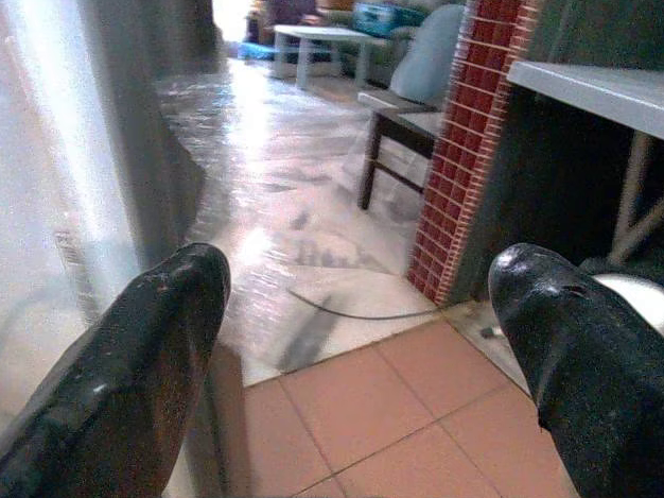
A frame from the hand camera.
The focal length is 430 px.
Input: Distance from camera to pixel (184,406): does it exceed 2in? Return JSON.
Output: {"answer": true}
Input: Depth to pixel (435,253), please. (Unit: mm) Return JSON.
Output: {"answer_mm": 1214}
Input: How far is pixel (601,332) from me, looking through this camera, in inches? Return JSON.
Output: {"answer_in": 2.7}
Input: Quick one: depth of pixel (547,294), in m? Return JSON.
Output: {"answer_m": 0.081}
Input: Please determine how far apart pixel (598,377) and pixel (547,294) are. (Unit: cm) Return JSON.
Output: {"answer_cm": 1.8}
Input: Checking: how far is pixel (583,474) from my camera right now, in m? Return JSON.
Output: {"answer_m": 0.069}
